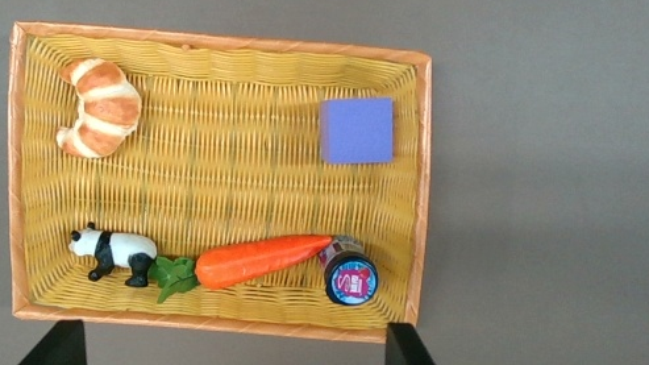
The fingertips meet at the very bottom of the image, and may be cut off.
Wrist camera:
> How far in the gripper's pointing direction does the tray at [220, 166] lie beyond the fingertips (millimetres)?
Roughly 379 mm ahead of the tips.
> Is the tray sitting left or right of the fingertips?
Going by the photo, left.
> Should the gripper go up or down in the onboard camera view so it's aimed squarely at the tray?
Up, in its own frame.
